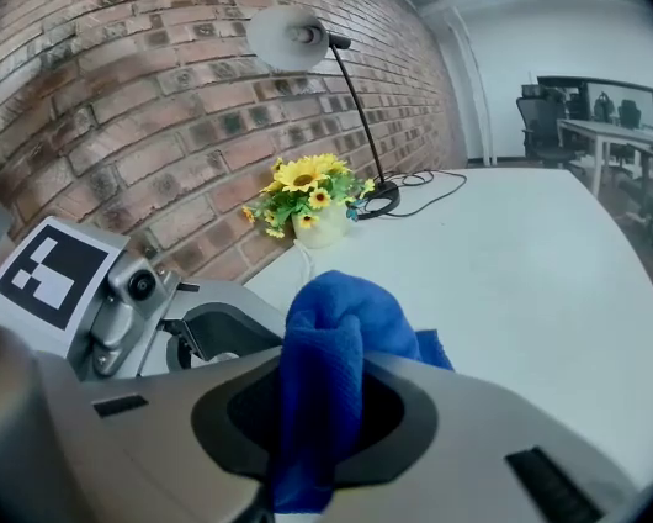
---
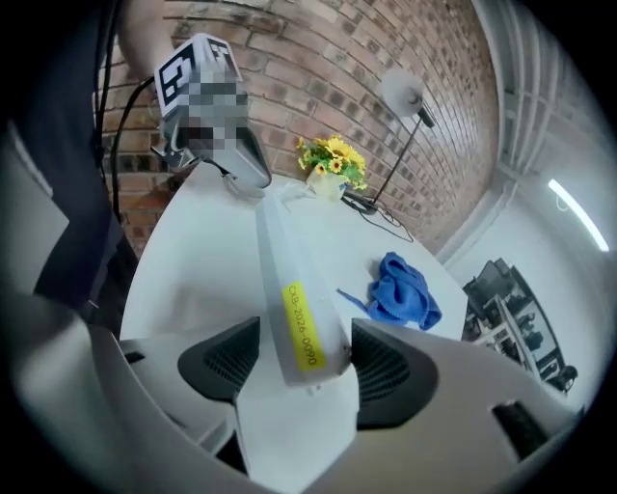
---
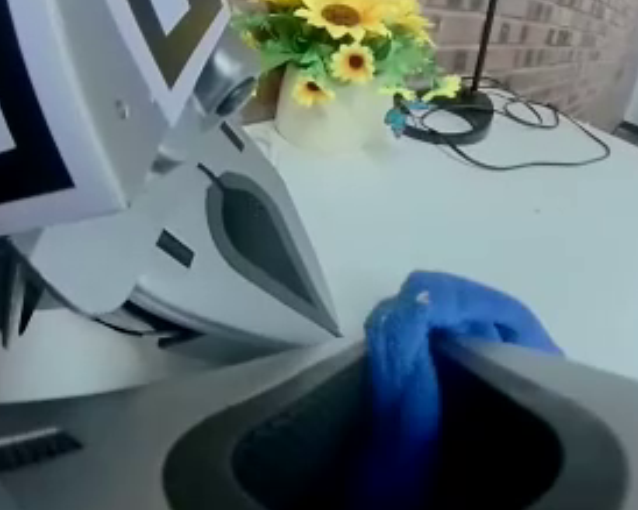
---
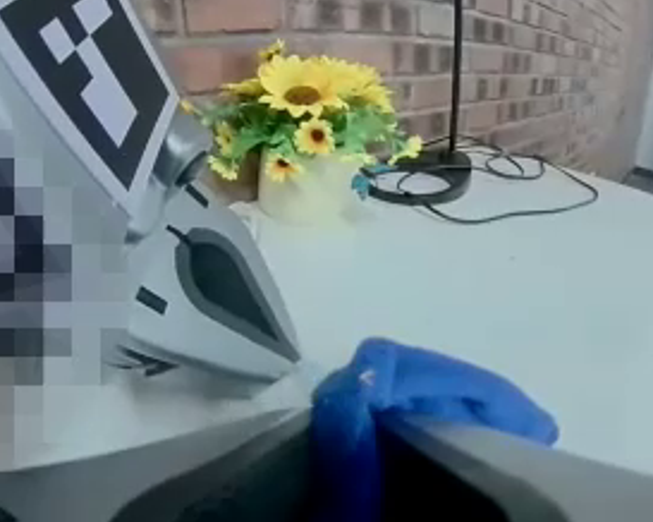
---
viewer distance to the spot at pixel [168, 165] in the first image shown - 22 cm
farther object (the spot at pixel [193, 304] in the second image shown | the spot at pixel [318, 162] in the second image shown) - the spot at pixel [318, 162] in the second image shown
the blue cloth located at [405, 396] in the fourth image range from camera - 11 cm
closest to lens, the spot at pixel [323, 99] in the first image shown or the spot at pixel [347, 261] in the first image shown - the spot at pixel [347, 261] in the first image shown
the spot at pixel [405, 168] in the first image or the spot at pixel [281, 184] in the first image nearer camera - the spot at pixel [281, 184] in the first image
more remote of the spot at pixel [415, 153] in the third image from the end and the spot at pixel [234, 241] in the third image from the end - the spot at pixel [415, 153] in the third image from the end
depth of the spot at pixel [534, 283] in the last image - 27 cm
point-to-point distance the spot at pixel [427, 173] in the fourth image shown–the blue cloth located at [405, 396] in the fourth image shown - 44 cm
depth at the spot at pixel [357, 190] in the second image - 61 cm
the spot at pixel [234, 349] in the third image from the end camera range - 6 cm
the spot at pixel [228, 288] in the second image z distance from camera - 12 cm
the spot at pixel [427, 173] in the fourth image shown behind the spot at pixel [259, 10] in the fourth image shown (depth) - 15 cm
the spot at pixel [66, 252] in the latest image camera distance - 7 cm
